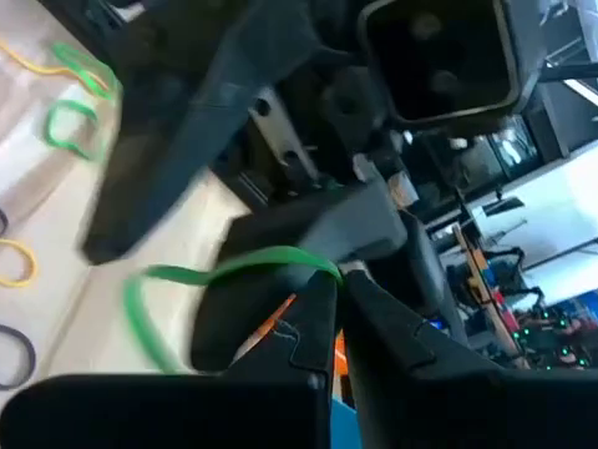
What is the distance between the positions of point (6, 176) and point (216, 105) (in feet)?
0.833

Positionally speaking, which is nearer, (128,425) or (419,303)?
(128,425)

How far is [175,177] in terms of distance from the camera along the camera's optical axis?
0.285 ft

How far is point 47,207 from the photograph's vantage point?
293mm

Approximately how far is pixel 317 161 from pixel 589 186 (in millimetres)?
4681

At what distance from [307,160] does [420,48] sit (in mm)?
53

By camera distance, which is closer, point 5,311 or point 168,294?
point 5,311

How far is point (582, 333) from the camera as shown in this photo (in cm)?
329.3

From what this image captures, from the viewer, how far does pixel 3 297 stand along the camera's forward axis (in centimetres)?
24.1

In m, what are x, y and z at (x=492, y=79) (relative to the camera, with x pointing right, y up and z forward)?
(0.061, 0.046, 0.125)

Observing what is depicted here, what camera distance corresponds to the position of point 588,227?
12.598ft

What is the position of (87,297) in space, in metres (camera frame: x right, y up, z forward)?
(-0.149, -0.051, 0.288)

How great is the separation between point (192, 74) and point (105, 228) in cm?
5.1

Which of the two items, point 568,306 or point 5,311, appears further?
point 568,306

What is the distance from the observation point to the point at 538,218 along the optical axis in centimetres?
398.2

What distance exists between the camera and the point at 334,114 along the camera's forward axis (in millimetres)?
142

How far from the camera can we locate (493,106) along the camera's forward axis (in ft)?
0.424

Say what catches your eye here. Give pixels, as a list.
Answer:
- green rubber band (236,265)
